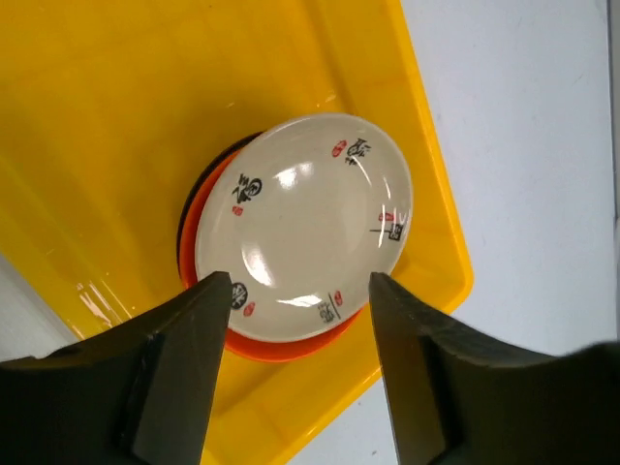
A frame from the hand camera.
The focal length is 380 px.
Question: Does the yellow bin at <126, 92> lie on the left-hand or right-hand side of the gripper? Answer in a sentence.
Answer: The yellow bin at <126, 92> lies to the gripper's left.

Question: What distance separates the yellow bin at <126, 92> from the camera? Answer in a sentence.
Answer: The yellow bin at <126, 92> sits 21.6 cm from the camera.

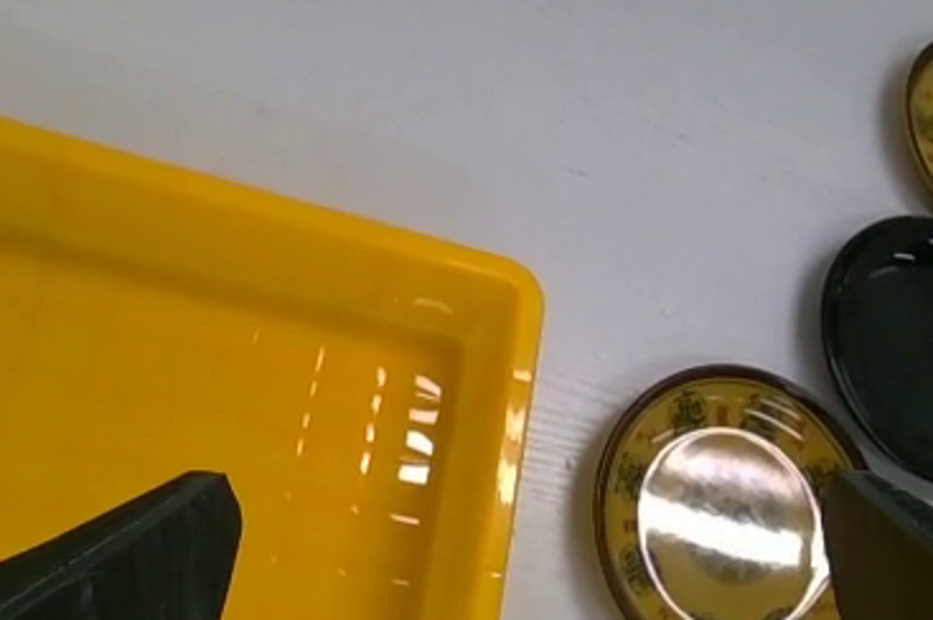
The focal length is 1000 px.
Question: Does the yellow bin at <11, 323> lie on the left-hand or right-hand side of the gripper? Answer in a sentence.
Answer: The yellow bin at <11, 323> lies to the gripper's left.

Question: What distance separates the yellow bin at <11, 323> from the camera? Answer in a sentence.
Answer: The yellow bin at <11, 323> sits 37.8 cm from the camera.

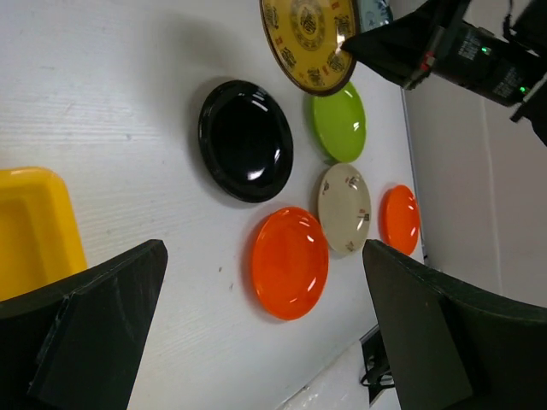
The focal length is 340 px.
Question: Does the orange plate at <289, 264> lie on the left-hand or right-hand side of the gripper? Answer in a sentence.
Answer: The orange plate at <289, 264> lies to the gripper's right.

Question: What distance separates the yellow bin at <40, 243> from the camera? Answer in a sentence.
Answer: The yellow bin at <40, 243> sits 26.2 cm from the camera.

